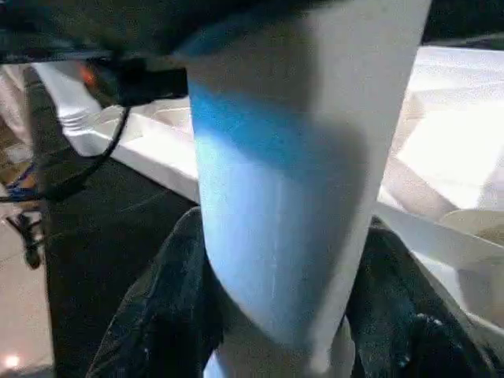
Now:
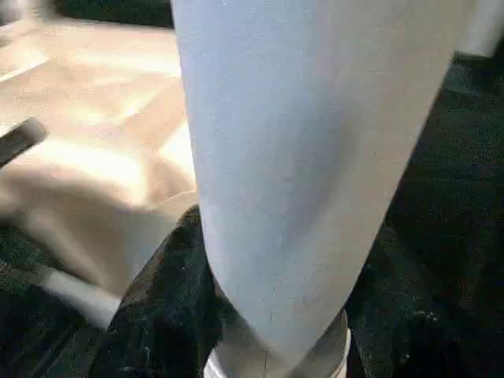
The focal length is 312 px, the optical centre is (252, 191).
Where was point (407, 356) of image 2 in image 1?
on the gripper
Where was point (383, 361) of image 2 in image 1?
on the gripper
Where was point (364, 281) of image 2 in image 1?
on the gripper
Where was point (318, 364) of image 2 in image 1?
out of view
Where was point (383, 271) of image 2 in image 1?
on the gripper
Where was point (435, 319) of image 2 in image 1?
on the gripper
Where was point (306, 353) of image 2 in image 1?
out of view
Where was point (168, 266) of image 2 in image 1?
on the gripper
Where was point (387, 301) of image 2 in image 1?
on the gripper
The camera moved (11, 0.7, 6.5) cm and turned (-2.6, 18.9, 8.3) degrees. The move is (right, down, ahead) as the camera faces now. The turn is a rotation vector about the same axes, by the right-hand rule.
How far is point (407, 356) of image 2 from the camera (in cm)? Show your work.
Same point in image 1: it moves with the camera, so can't triangulate
Depth ≈ 5.9 cm
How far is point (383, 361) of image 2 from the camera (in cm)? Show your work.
Same point in image 1: it moves with the camera, so can't triangulate
Depth ≈ 6.4 cm
